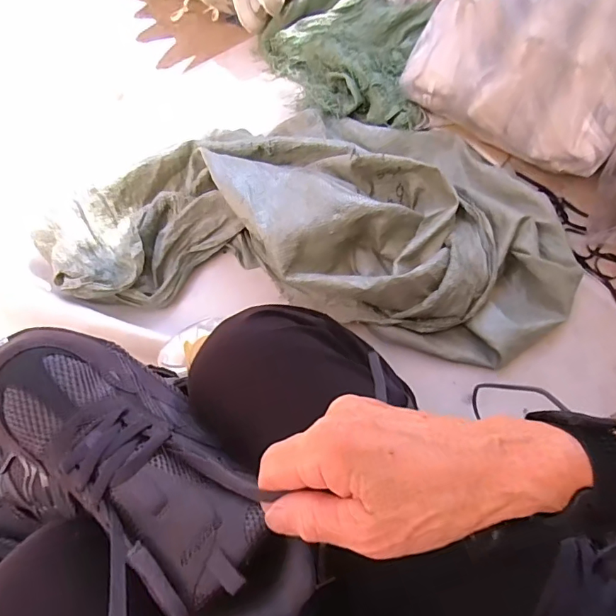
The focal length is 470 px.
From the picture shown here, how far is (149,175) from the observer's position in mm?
832

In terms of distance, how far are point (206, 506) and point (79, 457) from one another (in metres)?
0.08

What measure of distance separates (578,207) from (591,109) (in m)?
0.17

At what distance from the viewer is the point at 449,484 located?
196mm

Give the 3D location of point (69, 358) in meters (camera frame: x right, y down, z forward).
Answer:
(-0.154, 0.033, 0.303)

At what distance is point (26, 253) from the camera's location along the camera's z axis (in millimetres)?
830

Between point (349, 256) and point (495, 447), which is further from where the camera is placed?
point (349, 256)

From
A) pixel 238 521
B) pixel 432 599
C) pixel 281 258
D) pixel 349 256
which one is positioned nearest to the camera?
pixel 238 521

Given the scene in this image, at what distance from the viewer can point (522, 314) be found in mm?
810

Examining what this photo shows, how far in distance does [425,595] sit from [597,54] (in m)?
0.92

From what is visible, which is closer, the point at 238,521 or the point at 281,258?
the point at 238,521

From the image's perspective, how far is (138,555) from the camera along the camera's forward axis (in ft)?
0.87

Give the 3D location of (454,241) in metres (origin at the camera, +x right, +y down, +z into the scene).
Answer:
(0.232, -0.106, 0.745)

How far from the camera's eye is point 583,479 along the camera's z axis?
0.650ft

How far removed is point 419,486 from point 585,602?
0.19m

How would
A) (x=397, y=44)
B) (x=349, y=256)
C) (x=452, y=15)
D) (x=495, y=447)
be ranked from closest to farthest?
(x=495, y=447) < (x=349, y=256) < (x=452, y=15) < (x=397, y=44)

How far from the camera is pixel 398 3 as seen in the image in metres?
1.06

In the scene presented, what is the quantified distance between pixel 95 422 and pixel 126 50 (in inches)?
42.24

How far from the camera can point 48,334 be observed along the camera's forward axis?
0.31 meters

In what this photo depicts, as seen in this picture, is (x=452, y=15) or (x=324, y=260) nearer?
(x=324, y=260)

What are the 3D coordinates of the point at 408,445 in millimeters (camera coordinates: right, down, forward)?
(44, 60, 205)

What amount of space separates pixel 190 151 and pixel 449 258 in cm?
48.9

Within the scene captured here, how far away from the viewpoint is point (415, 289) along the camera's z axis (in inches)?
27.71
